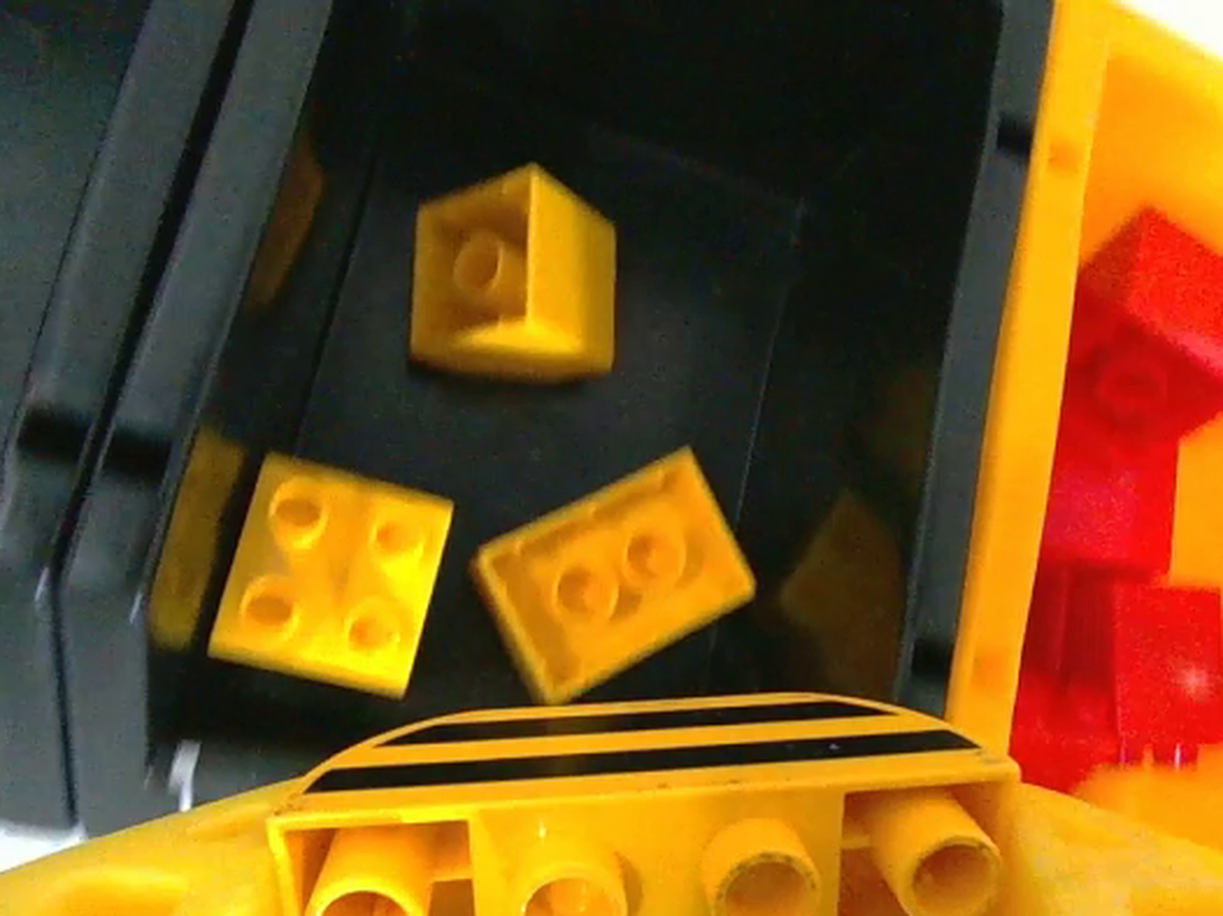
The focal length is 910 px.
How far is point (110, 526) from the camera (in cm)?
10.7
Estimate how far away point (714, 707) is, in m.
0.10
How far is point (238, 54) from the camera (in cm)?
11.7
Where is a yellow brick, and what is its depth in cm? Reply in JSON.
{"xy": [329, 591], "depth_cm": 14.7}
